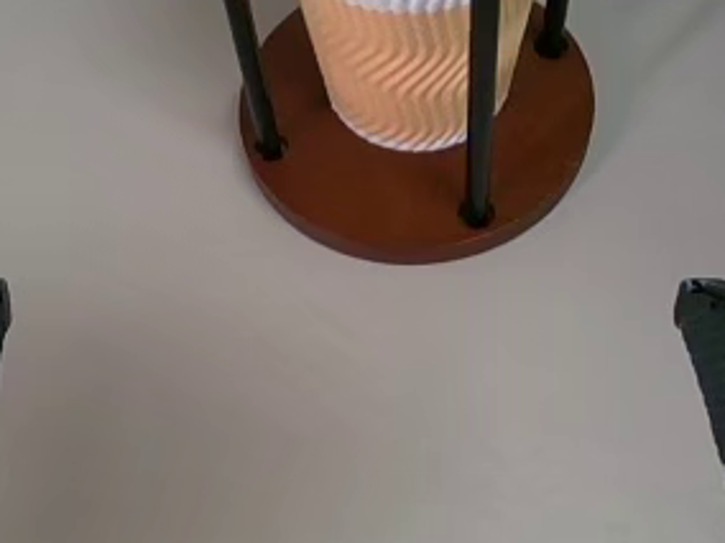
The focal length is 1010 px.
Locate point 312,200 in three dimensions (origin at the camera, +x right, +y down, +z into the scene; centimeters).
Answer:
(-1.5, -2.1, 29.0)

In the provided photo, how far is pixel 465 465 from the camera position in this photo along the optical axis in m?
0.26

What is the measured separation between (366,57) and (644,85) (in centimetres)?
10.4

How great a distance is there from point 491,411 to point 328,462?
0.04 meters

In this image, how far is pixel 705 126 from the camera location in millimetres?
303

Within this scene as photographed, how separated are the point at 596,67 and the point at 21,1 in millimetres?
194

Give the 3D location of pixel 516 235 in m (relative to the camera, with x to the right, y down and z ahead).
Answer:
(0.043, -0.010, 0.290)

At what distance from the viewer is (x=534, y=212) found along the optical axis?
286 millimetres

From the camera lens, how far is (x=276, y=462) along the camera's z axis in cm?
26.4

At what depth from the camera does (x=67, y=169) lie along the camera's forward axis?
0.31 metres

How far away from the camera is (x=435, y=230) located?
0.28 metres

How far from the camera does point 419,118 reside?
0.889 ft

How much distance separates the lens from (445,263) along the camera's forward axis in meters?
0.29

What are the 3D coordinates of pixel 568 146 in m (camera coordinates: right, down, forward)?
(0.058, -0.036, 0.294)

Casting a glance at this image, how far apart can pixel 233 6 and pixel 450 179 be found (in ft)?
0.27

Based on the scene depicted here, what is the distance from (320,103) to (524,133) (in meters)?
0.06

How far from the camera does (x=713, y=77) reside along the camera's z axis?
0.31m

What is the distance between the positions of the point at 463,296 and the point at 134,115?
11.9 centimetres
